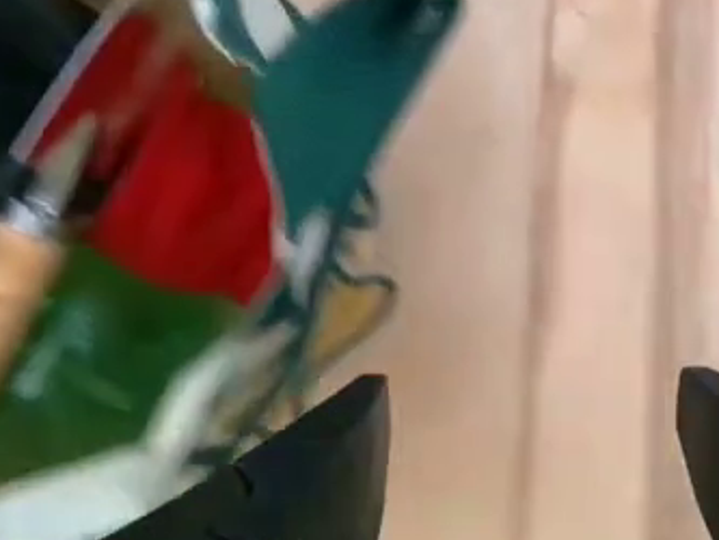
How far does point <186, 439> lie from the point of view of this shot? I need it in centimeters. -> About 14.4 cm from the camera.
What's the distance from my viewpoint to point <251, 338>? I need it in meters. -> Its depth is about 0.148 m.
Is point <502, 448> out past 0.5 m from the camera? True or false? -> False.
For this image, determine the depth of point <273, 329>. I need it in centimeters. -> The camera is 15.1 cm from point <273, 329>.
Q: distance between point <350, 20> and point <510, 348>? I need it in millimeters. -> ~150 mm
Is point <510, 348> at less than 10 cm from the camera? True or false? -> False.
